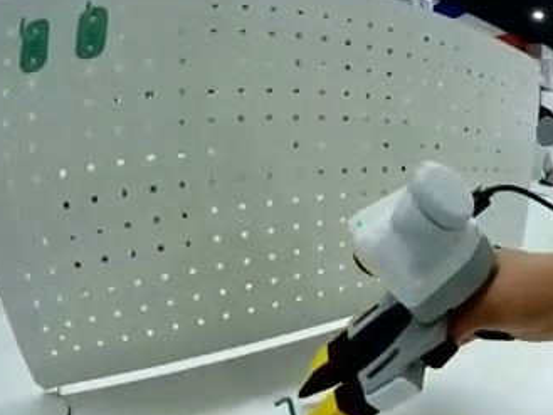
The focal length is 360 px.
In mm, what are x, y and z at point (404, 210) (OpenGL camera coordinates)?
(64, -1, -172)

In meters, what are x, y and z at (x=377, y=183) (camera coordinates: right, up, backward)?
(0.105, 0.026, -0.363)

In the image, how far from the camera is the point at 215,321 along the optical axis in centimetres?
32.8

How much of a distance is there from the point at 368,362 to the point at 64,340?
27.4cm

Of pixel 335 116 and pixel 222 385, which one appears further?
pixel 335 116

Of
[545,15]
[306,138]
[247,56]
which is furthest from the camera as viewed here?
[545,15]

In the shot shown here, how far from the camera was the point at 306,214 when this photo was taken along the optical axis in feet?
1.119

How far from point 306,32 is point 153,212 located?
206 mm

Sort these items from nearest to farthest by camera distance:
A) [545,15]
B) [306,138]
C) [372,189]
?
[306,138] → [372,189] → [545,15]

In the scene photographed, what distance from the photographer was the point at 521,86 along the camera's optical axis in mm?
421

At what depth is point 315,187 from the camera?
1.110 ft

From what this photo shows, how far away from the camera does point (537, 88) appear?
438 mm

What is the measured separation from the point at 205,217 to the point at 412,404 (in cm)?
24.1

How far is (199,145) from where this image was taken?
29.2cm

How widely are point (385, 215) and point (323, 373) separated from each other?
0.474 feet

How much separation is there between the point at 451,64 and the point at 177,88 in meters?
0.306

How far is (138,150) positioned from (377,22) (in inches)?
10.11

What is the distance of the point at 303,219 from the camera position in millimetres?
341

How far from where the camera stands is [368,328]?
0.244 meters

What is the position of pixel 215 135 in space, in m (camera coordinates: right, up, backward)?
(-0.052, 0.061, -0.295)

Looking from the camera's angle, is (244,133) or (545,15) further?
(545,15)

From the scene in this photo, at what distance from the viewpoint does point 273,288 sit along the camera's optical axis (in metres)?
0.344

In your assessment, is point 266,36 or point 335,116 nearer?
point 266,36
